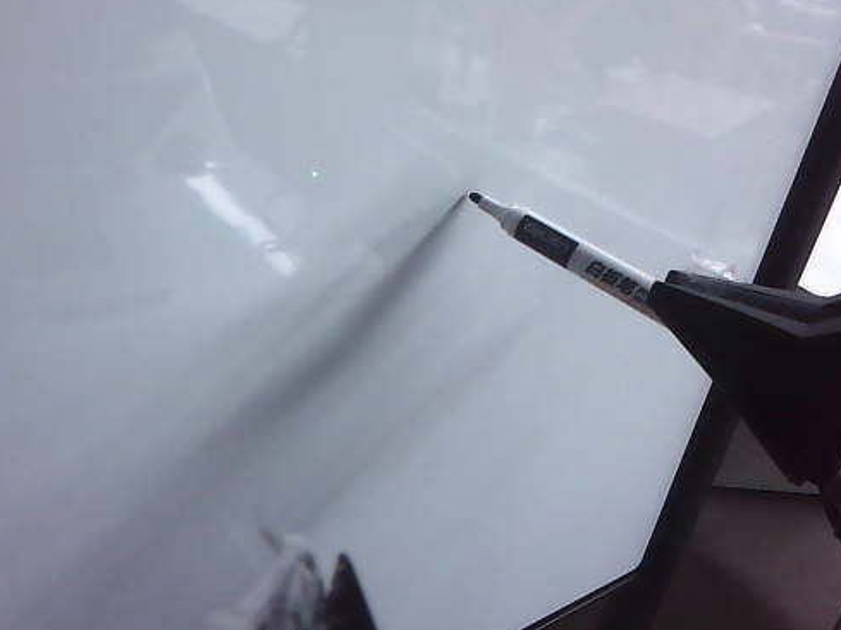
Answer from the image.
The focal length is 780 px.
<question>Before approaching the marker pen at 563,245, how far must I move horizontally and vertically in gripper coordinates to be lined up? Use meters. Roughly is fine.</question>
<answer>The gripper should go 0.08 m right and 0.07 m down.</answer>
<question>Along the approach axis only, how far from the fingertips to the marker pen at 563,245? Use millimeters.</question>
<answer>236 mm in the pointing direction.</answer>
